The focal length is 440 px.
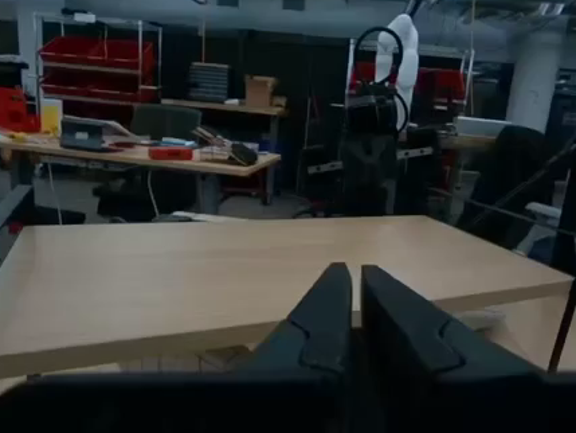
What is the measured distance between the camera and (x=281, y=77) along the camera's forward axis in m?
4.83

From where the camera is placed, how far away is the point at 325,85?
188.90 inches

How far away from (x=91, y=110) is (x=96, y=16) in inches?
39.68

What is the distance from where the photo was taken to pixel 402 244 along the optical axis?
0.39 metres

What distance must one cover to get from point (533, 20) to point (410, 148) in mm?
4993

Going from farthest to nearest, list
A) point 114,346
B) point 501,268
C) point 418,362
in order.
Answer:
point 501,268 > point 114,346 > point 418,362

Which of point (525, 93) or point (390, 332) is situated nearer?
point (390, 332)

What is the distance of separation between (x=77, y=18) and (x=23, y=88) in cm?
242.8

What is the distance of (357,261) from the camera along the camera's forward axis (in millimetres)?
339

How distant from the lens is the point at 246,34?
4.79 meters

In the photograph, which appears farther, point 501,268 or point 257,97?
point 257,97

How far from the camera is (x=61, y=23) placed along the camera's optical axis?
4870 mm

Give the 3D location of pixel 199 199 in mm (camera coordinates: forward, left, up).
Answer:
(2733, 543, 104)

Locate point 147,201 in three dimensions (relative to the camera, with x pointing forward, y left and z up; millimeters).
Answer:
(2816, 888, 98)

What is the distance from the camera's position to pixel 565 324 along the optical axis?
1.142 feet

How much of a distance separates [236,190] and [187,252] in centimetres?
478.7

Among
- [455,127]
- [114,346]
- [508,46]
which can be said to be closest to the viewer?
[114,346]

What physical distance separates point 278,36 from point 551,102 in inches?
122.26

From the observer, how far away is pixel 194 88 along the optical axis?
193.15 inches

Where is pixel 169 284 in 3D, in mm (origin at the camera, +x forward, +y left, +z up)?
(275, 73, -42)

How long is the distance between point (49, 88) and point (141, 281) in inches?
217.71

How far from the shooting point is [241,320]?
237 millimetres

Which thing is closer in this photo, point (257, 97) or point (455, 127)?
point (455, 127)
